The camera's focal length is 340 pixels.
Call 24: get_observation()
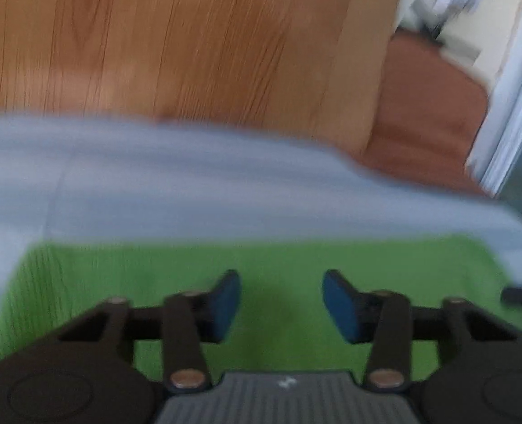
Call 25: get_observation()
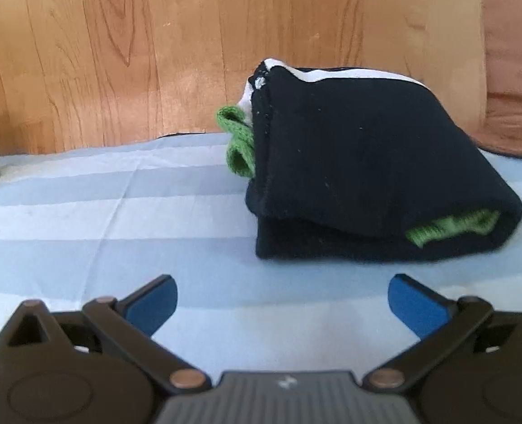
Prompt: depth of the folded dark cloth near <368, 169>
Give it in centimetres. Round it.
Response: approx. 20 centimetres

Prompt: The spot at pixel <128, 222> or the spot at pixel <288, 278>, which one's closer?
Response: the spot at pixel <288, 278>

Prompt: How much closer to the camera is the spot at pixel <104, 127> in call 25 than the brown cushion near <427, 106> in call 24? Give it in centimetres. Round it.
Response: 16 centimetres

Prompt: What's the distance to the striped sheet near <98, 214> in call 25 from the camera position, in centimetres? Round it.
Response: approx. 27 centimetres

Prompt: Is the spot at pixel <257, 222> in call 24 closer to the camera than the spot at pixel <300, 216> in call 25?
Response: no

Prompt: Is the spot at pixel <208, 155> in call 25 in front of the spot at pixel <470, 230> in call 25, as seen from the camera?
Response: no

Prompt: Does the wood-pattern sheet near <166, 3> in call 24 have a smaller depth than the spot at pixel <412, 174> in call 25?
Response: no

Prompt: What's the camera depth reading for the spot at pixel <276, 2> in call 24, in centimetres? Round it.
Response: approx. 43 centimetres

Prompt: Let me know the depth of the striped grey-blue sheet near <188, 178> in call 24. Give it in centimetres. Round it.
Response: approx. 36 centimetres

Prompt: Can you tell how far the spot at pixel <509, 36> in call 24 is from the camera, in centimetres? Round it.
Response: approx. 54 centimetres

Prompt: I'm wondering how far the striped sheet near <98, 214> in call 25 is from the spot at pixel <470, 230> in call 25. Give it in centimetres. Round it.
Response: approx. 29 centimetres

